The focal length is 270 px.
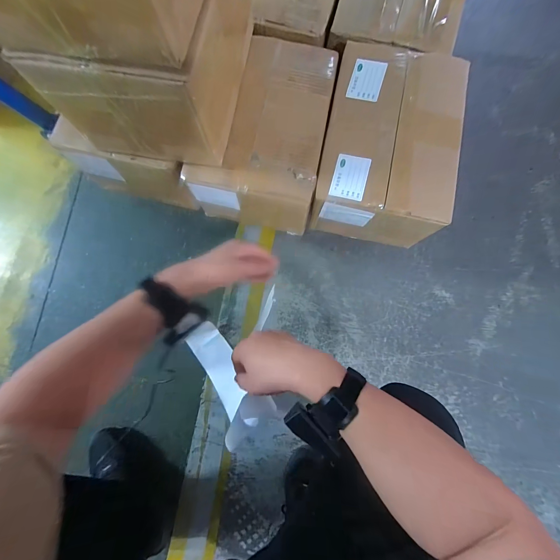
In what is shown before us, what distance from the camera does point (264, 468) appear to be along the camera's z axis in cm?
63.9

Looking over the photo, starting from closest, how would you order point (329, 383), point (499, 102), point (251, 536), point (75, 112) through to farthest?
point (329, 383) → point (75, 112) → point (251, 536) → point (499, 102)

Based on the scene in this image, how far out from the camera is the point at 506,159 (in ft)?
2.41

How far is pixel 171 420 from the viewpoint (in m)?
0.65

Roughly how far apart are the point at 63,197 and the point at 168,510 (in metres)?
0.81

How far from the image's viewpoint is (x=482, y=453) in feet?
2.05

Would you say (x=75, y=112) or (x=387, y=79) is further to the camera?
(x=387, y=79)

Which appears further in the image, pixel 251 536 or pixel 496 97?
pixel 496 97

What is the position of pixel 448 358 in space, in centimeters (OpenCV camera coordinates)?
(41.7, 19.6, 66.4)

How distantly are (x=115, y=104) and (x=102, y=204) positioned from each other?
0.48 m

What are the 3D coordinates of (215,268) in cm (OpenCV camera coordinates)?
(-9.6, -1.6, 39.9)

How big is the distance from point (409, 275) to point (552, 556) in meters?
0.55

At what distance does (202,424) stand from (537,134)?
1.15 metres

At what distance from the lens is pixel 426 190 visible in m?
0.40

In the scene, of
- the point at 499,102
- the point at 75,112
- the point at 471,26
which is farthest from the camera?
the point at 471,26

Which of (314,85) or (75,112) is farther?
(314,85)

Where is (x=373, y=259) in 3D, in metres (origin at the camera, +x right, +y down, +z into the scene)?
(0.244, -0.054, 0.699)

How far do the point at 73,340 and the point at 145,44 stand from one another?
0.30 metres

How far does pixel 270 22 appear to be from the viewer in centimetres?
45.5

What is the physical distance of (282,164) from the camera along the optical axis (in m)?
0.41

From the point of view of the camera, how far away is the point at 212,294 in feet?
2.24

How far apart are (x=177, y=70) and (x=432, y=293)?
2.283 ft

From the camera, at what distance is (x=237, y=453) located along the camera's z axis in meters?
0.64
